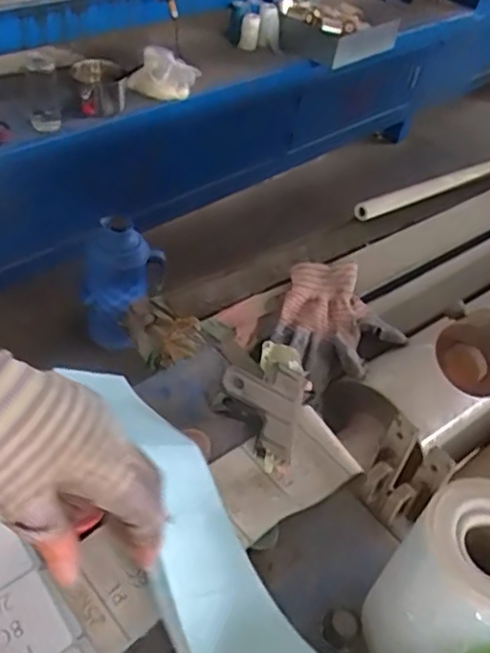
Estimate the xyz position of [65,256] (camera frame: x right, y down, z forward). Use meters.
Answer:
(-0.477, -0.187, 1.630)

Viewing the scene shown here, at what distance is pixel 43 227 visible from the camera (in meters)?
1.614

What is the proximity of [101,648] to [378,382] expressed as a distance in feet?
1.246

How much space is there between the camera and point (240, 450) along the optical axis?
49.7 cm

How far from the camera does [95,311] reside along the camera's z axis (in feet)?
5.452

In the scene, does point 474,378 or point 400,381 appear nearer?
point 474,378

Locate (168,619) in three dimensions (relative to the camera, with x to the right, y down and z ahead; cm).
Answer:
(-4.6, 17.4, 37.6)

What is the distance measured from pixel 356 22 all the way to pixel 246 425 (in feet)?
6.390

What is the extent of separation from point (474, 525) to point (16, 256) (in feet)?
4.983

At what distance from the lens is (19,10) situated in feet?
5.231

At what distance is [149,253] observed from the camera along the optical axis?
5.328ft

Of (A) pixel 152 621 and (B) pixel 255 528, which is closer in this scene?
(A) pixel 152 621

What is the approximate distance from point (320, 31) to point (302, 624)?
2.106m

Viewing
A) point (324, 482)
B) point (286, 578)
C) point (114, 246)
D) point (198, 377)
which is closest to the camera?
point (286, 578)

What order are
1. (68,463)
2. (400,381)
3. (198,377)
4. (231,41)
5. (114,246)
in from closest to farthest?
(68,463), (198,377), (400,381), (114,246), (231,41)

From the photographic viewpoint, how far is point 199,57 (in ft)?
6.815

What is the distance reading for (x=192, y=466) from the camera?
45.6 centimetres

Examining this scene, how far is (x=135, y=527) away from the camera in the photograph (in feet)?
1.063

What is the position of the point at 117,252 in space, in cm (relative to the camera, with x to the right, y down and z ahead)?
(-33.4, -19.4, 160.8)

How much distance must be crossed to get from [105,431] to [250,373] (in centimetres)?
22.1

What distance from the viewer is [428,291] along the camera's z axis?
0.809m

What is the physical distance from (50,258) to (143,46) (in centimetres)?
68.9

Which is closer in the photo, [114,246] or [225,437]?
[225,437]
